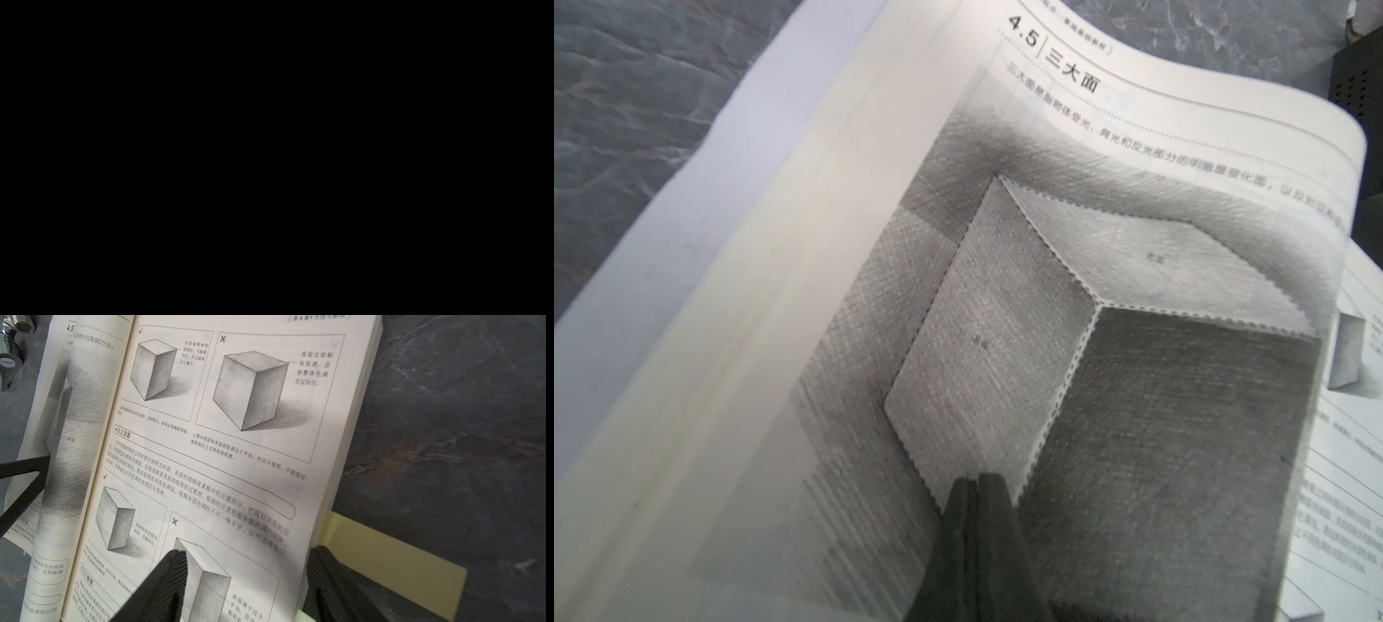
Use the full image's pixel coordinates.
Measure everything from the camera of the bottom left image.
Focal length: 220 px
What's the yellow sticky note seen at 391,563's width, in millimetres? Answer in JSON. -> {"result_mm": 22}
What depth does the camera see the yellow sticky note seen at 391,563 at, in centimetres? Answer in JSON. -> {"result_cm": 10.4}
